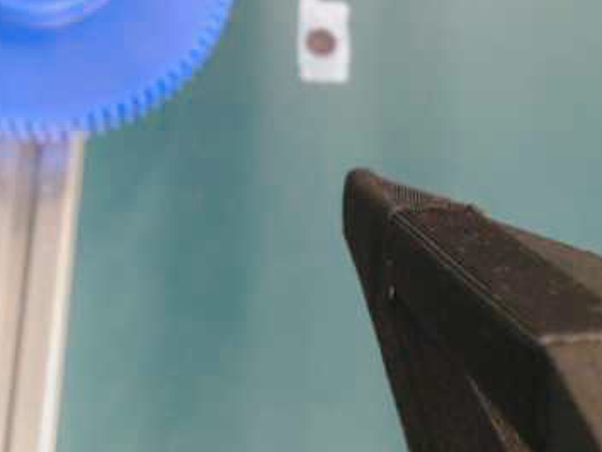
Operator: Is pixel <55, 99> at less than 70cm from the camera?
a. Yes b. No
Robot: a. Yes
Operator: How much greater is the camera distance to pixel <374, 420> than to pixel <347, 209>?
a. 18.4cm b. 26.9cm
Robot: a. 18.4cm
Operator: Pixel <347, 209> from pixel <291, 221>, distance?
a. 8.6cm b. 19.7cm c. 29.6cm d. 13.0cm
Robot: b. 19.7cm
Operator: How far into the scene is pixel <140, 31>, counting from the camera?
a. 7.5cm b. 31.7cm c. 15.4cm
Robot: b. 31.7cm
